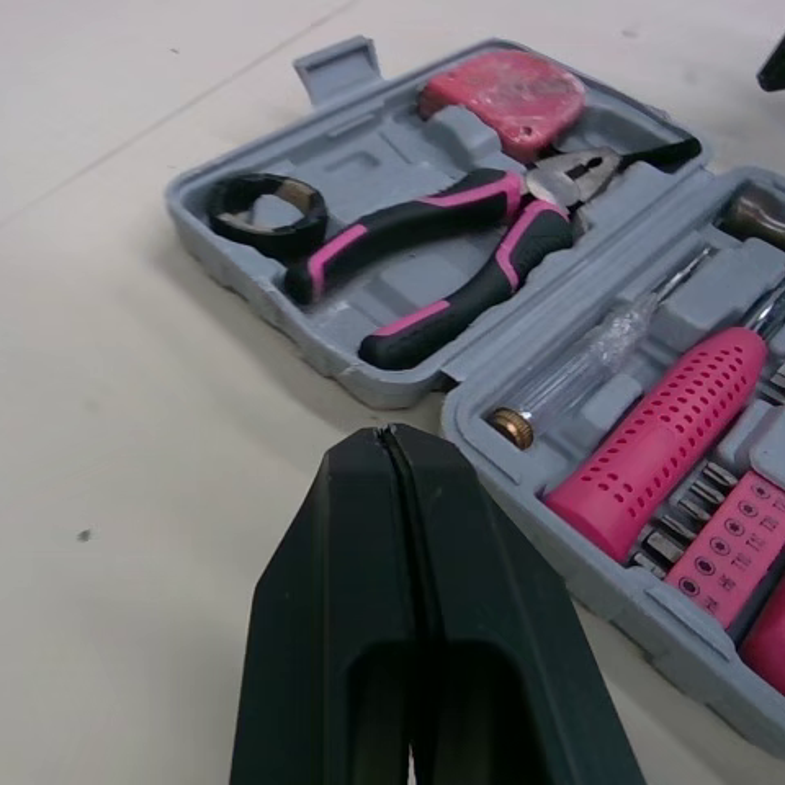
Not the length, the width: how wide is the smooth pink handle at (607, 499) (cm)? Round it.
2 centimeters
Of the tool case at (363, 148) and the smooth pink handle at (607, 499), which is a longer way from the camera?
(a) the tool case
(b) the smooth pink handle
(a) the tool case
